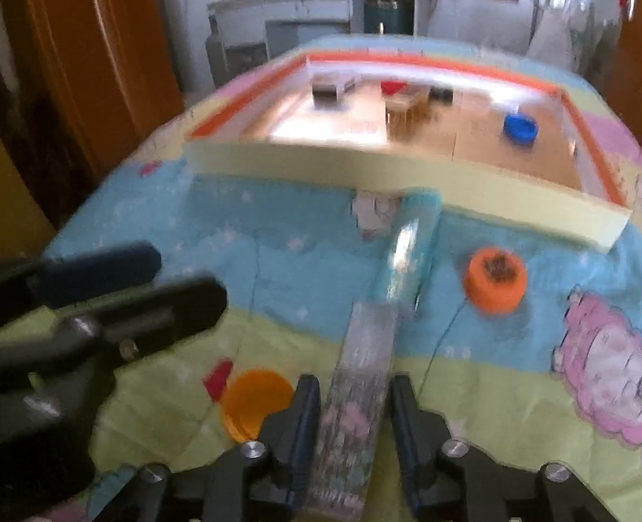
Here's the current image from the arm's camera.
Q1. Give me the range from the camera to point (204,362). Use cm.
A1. 14.0 cm from the camera.

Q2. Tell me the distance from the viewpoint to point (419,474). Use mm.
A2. Depth: 64 mm.

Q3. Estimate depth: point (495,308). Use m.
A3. It's 0.134 m away.

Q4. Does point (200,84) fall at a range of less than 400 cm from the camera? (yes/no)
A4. yes

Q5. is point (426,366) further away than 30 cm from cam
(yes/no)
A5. no

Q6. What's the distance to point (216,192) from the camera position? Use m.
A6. About 0.225 m from the camera.

